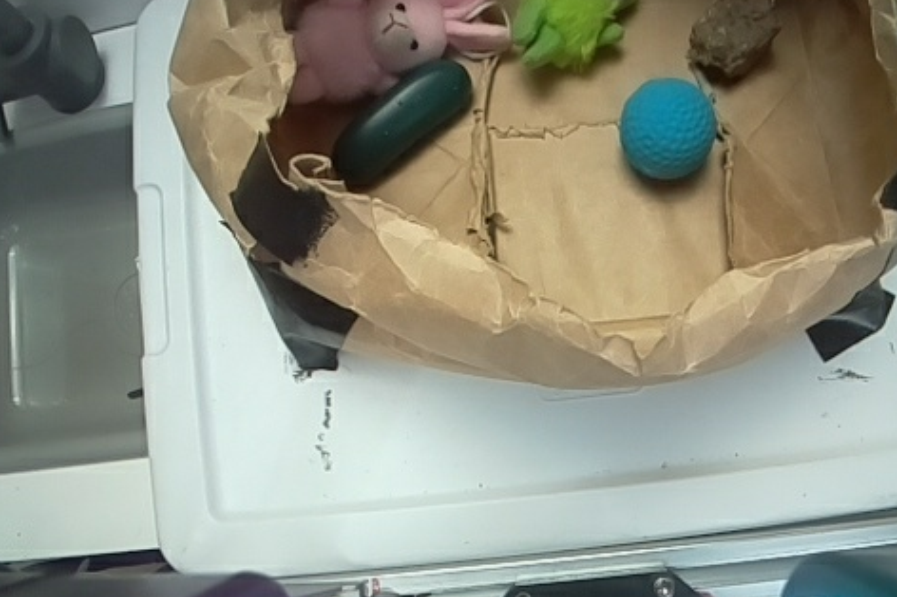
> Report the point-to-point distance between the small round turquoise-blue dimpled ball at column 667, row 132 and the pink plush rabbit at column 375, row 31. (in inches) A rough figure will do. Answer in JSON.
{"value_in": 5}
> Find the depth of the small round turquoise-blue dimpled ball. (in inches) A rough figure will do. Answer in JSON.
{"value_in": 10}
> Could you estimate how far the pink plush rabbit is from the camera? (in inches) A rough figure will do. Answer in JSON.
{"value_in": 10}
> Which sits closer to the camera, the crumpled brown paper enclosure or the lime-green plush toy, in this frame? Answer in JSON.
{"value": "crumpled brown paper enclosure"}
